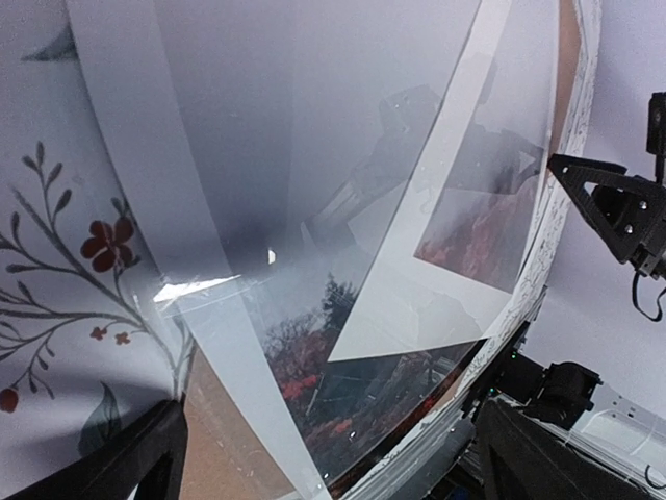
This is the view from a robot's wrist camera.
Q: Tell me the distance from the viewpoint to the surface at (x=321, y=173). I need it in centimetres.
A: 9.8 cm.
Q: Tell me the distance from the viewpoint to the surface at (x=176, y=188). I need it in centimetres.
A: 7.1 cm.
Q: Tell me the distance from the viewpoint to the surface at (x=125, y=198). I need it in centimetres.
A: 6.5 cm.
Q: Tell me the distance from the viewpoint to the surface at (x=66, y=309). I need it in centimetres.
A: 6.2 cm.
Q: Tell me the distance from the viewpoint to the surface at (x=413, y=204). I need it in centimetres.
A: 13.5 cm.
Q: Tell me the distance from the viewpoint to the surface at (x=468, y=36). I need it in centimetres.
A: 12.2 cm.
